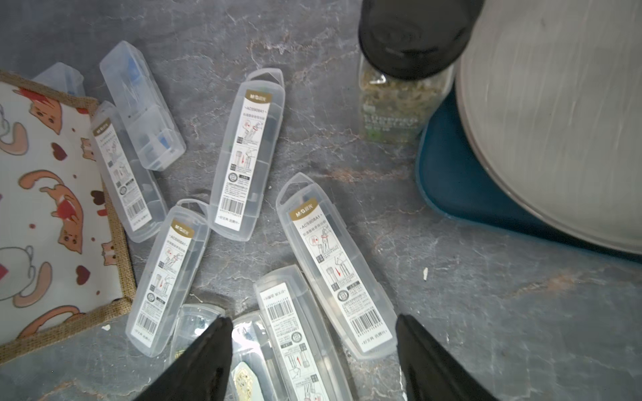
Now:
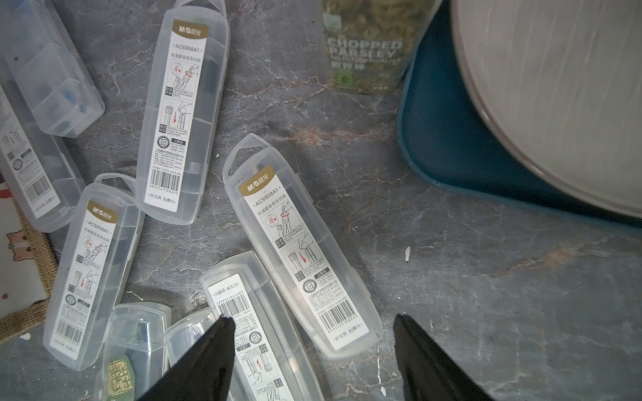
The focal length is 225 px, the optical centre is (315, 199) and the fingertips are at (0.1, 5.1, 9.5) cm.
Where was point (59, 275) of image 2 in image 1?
[144, 276]
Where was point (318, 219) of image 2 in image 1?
[351, 241]
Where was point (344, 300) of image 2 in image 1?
[371, 309]
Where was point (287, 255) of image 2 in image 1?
[325, 269]
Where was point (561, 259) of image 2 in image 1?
[563, 285]
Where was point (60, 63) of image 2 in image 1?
[161, 118]
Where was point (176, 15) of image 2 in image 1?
[248, 86]
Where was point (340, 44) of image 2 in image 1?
[373, 118]
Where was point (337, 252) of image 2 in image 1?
[366, 269]
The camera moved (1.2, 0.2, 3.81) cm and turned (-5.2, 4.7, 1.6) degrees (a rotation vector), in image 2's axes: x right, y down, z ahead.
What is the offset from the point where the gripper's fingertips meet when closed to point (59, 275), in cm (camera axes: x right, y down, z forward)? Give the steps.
In image 1: (144, 276)
Lens distortion: small
Corrected for the turn = (144, 276) rotated by (5.2, -4.7, -1.6) degrees = (121, 263)
Shift in x = 121 - 59 = 62 px
Pixels from centre = 121 - 315 = -194 px
Depth = (focal length * move right - pixels from centre * move ahead) / shift = (225 * 1.2 - (-194) * 3.81) / 62 = (270 - (-739.14)) / 62 = 1009.14 / 62 = 16.3 cm
Right of the camera: about -18.6 cm
Down from the camera: about 5.1 cm
Offset = (right, down, depth) - fingertips = (-18.6, 5.1, 16.3) - (0.1, 5.1, 9.5) = (-18.7, 0.0, 6.8) cm
Between the fingers? no
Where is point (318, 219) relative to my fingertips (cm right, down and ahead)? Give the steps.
In image 1: (351, 241)
Lens distortion: small
Corrected for the turn = (351, 241) rotated by (5.2, -4.7, -1.6) degrees = (333, 219)
Shift in x = 333 - 318 = 15 px
Pixels from centre = 333 - 315 = 18 px
Depth = (focal length * move right - pixels from centre * move ahead) / shift = (225 * 1.2 - 18 * 3.81) / 15 = (270 - 68.58) / 15 = 201.42 / 15 = 13.4 cm
Right of the camera = (x - centre x) * depth / focal length = (318 - 315) * 13.4 / 225 = 0.2 cm
Down from the camera = (y - centre y) * depth / focal length = (219 - 199) * 13.4 / 225 = 1.2 cm
Offset = (right, down, depth) - fingertips = (0.2, 1.2, 13.4) - (0.1, 5.1, 9.5) = (0.1, -3.9, 3.9) cm
Between the fingers? no
